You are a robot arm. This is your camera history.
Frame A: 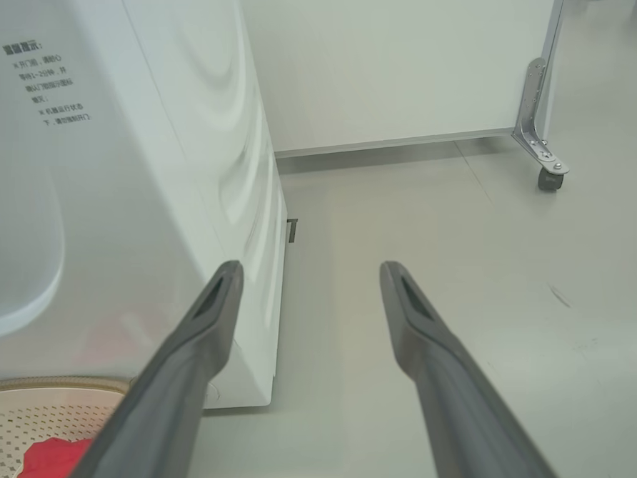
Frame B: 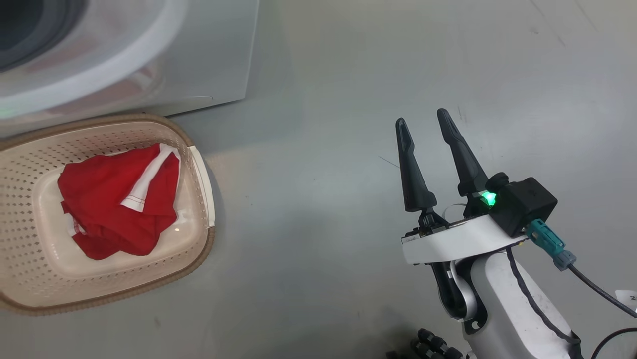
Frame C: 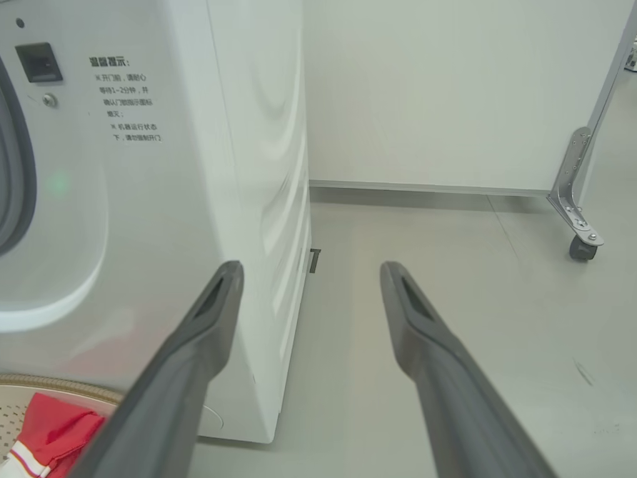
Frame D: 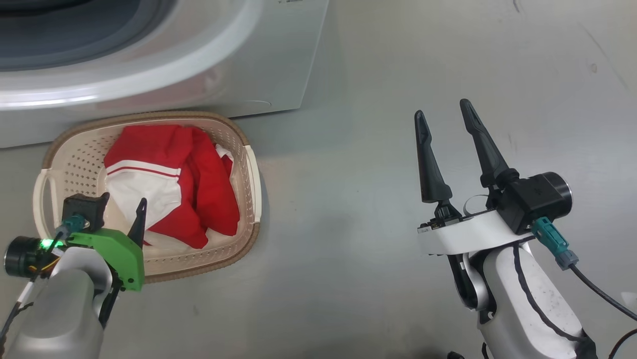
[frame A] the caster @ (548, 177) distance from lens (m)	0.762
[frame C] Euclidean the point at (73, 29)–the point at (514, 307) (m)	0.722
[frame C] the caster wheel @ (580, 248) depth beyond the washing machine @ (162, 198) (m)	0.518
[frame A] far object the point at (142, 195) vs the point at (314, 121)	point at (314, 121)
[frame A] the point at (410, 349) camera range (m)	0.086
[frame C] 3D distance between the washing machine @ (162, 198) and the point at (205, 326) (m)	0.169
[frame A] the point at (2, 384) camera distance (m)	0.370
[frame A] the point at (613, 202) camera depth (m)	0.735
